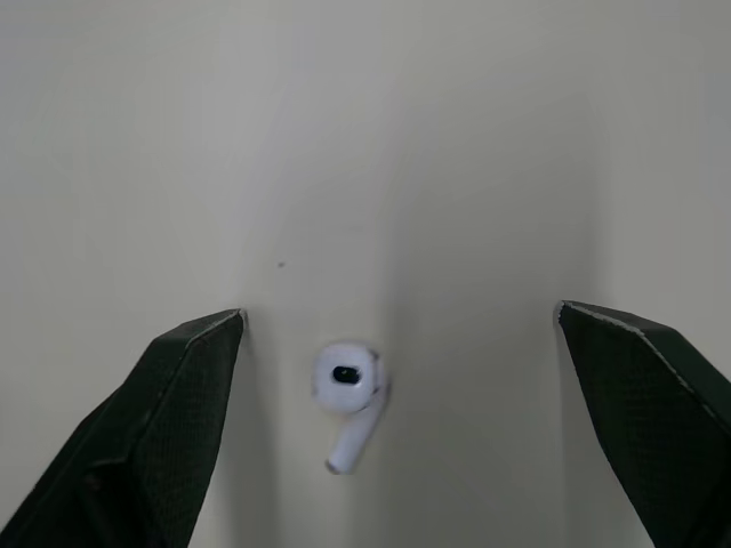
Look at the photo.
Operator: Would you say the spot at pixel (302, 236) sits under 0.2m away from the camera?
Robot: Yep.
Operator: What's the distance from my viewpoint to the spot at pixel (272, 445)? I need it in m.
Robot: 0.103m.
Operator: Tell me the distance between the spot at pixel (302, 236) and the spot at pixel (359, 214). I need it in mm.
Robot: 14mm.
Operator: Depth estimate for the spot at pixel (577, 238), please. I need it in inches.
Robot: 3.9in.
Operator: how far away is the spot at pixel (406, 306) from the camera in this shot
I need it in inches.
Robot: 3.9in.
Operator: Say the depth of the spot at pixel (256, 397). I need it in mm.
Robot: 102mm.
